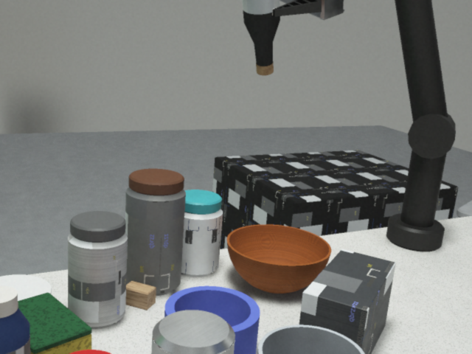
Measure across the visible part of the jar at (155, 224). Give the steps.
True size ≈ 13.8 cm
Edge pixels: (155, 169), (155, 286)
Size in the image = 286 − 169 = 117 px
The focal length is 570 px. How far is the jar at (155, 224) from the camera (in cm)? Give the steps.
Depth = focal length × true size / size in the image = 570 × 13.8 / 117 = 67.2 cm
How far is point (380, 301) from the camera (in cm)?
57.8
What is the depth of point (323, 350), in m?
0.48
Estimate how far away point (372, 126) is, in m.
6.56
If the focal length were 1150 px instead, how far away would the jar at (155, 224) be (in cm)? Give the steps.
Depth = focal length × true size / size in the image = 1150 × 13.8 / 117 = 135.6 cm
